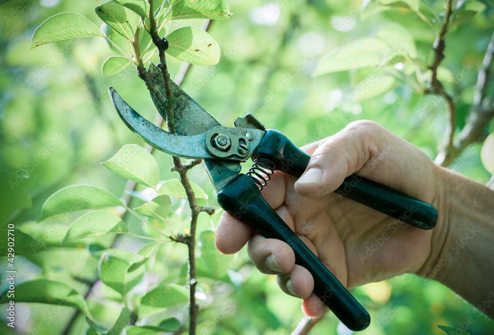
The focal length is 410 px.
Operator: The upper green handle at (350,184) is how far from the pruning shears at (250,184)?
A: 25.9 in
B: 12.0 in
C: 2.6 in
D: 5.6 in
Robot: C
Operator: Jaw opening for the coiled metal spring?
A: 0.5 in
B: 4.4 in
C: 2.2 in
D: 1.1 in
Robot: A
Operator: Give me the depth of the coiled metal spring.
A: 10.0 in
B: 6.2 in
C: 16.0 in
Robot: A
Operator: Figure out the length of the upper green handle at (350,184).
A: 4.6 in
B: 2.7 in
C: 1.6 in
Robot: A
Operator: What is the maximum extent of the pruning shears?
A: 7.7 in
B: 4.3 in
Robot: A
